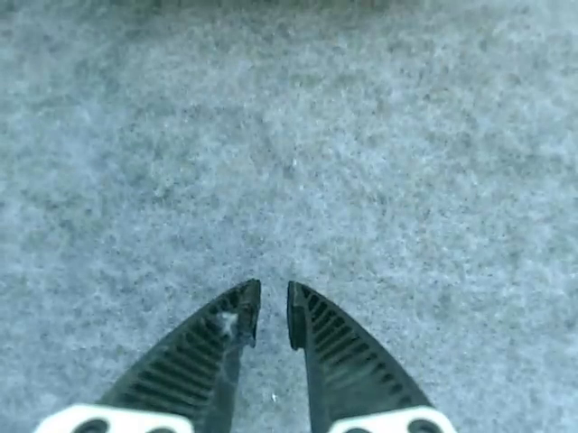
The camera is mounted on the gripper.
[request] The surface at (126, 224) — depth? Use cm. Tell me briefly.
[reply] Approximately 14.3 cm.
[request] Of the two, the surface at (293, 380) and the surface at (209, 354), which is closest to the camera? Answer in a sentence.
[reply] The closer one is the surface at (209, 354).
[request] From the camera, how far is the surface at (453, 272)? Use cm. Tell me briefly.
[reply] Looks like 14.0 cm.
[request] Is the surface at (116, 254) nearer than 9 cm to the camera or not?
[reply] No.
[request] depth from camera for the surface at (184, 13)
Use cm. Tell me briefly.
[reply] Close to 15.8 cm.
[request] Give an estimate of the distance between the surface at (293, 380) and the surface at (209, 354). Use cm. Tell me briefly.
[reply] Around 5.0 cm, point to point.
